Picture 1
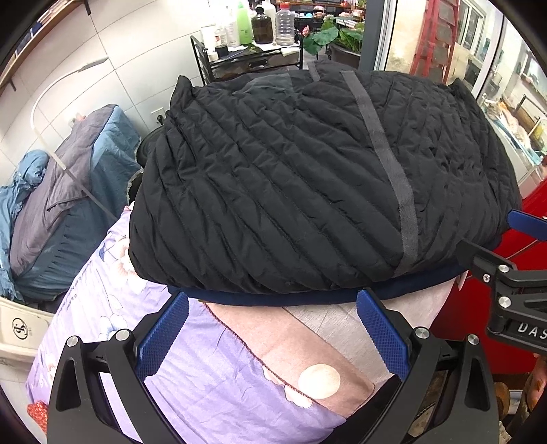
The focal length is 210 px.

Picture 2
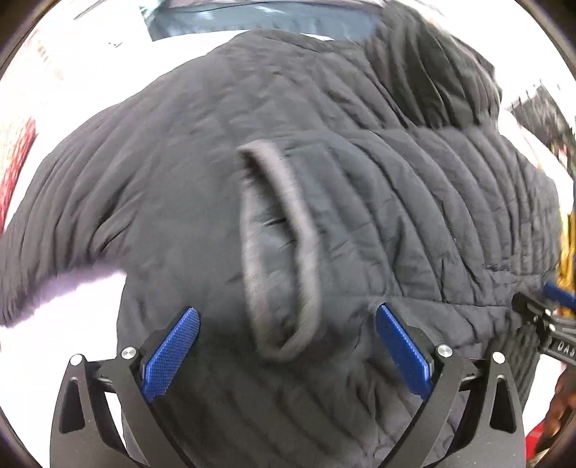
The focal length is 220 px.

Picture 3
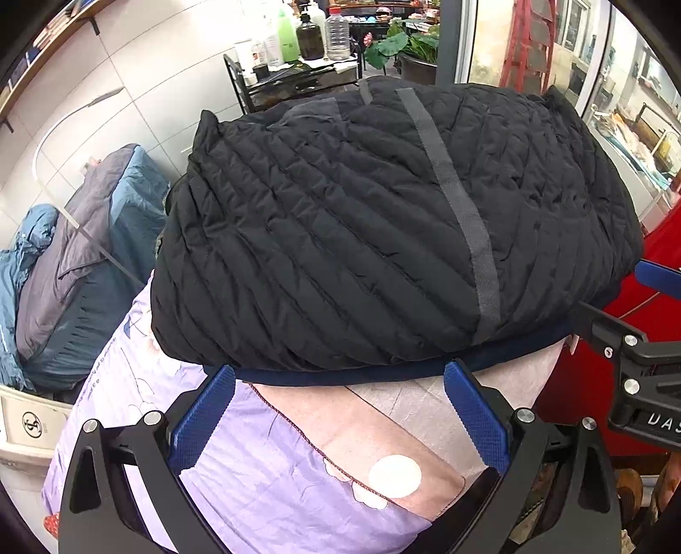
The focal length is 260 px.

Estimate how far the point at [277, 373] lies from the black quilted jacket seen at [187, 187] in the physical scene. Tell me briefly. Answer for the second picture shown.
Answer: Around 12.7 cm.
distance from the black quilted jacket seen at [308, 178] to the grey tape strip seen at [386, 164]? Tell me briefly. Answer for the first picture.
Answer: Approximately 7.2 cm.
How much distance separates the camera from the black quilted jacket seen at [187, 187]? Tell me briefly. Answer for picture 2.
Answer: 13.2 cm from the camera.
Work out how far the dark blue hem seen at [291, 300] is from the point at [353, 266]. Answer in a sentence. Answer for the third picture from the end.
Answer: I get 10.3 cm.
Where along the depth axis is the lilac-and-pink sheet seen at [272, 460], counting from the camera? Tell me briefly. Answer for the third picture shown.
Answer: 31.7 cm, roughly.
